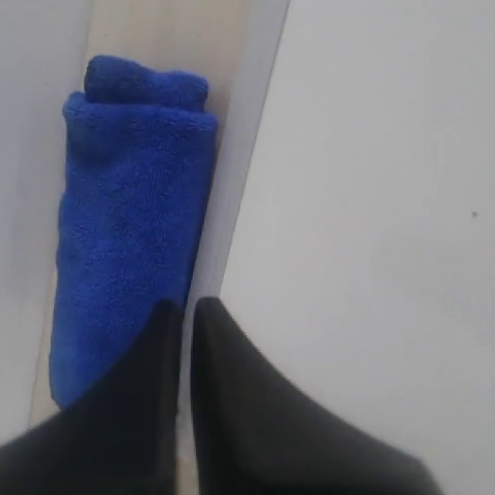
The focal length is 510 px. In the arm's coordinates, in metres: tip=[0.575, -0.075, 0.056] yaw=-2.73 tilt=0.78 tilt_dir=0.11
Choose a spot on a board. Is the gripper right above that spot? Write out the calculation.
Board: pixel (376, 206)
Spot straight below the gripper: (351, 291)
Gap right in the picture ≈ 0.007 m
Gap up in the picture ≈ 0.029 m
Picture right, in the arm's axes = (cos(yaw), sin(yaw)) = (cos(-2.73), sin(-2.73)) = (-0.916, -0.400)
Picture up, in the arm's axes = (-sin(yaw), cos(yaw)) = (0.400, -0.916)
Move = gap right × picture right + gap up × picture up = 0.007 × (-0.916, -0.400) + 0.029 × (0.400, -0.916) = (0.005, -0.029) m
Goal = tip + move = (0.575, -0.075) + (0.005, -0.029) = (0.580, -0.104) m
Distance to move = √(0.005² + (-0.029)²) = 0.029 m
Lined up (within 0.02 m)? 0.029 ≥ 0.02, so no
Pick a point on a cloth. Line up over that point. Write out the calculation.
Cloth: pixel (131, 206)
Spot straight below the gripper: (351, 291)
Gap right in the picture ≈ -0.081 m
Gap up in the picture ≈ 0.025 m
Picture right, in the arm's axes = (cos(yaw), sin(yaw)) = (cos(-2.73), sin(-2.73)) = (-0.916, -0.400)
Picture up, in the arm's axes = (-sin(yaw), cos(yaw)) = (0.400, -0.916)
Move = gap right × picture right + gap up × picture up = -0.081 × (-0.916, -0.400) + 0.025 × (0.400, -0.916) = (0.084, 0.010) m
Goal = tip + move = (0.575, -0.075) + (0.084, 0.010) = (0.659, -0.065) m
Distance to move = √(0.084² + 0.010²) = 0.085 m
Lined up before moving (within 0.02 m)? 0.085 ≥ 0.02, so no
